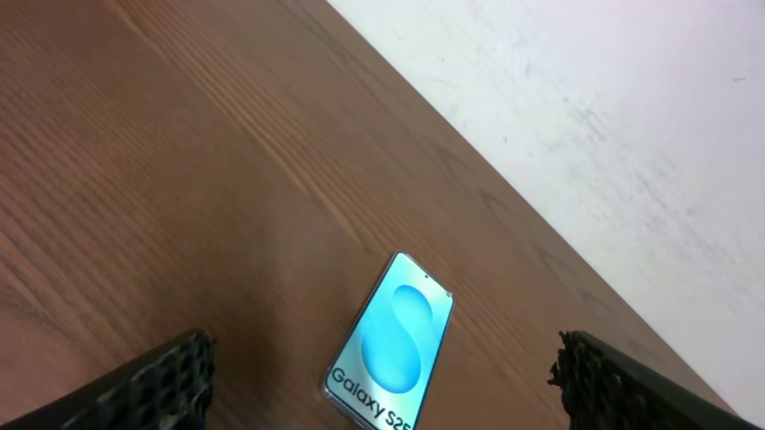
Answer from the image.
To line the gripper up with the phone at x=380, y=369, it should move 0.3cm to the left and 13.4cm down.
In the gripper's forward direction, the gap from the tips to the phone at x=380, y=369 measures 11.6cm.
